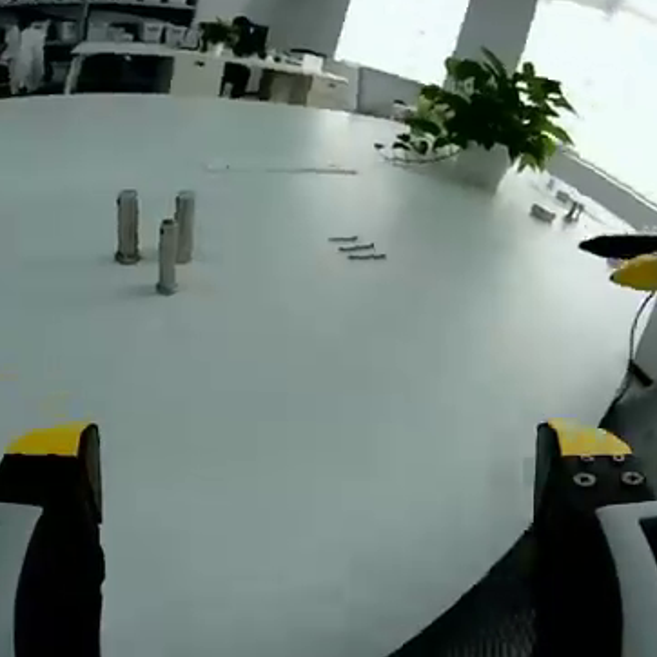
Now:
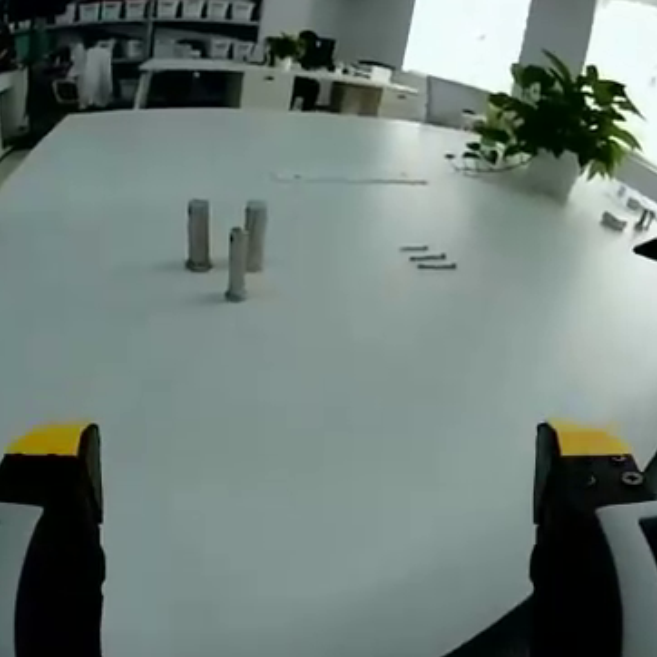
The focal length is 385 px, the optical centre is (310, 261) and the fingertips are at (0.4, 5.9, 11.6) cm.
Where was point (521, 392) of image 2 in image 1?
[458, 383]
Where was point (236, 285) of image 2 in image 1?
[167, 278]
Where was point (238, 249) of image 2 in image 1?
[169, 241]
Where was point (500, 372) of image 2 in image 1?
[435, 364]
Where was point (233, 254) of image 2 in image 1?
[163, 247]
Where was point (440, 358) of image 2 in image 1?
[374, 350]
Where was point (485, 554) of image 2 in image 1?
[450, 539]
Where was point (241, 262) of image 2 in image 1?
[171, 254]
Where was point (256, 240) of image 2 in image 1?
[186, 231]
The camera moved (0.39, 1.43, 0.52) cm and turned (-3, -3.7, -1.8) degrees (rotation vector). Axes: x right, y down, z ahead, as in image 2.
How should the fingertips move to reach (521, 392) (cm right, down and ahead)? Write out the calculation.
Match in image 1: (458, 383)
Lens distortion: too large to triangulate
Estimated depth ≈ 26.7 cm
Right of the camera ≈ 17.2 cm
Down from the camera ≈ 10.8 cm
From the fingertips = (right, down, depth) − fingertips = (17.2, 10.8, 26.7) − (0.4, 5.9, 11.6) = (16.8, 4.9, 15.1) cm
Between the fingers? no
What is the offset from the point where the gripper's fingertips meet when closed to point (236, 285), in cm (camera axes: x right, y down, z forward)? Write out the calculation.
Match in image 1: (167, 278)
Lens distortion: too large to triangulate
Estimated depth ≈ 31.6 cm
Right of the camera ≈ -6.2 cm
Down from the camera ≈ 2.1 cm
From the fingertips = (right, down, depth) − fingertips = (-6.2, 2.1, 31.6) − (0.4, 5.9, 11.6) = (-6.6, -3.8, 20.0) cm
Between the fingers? no
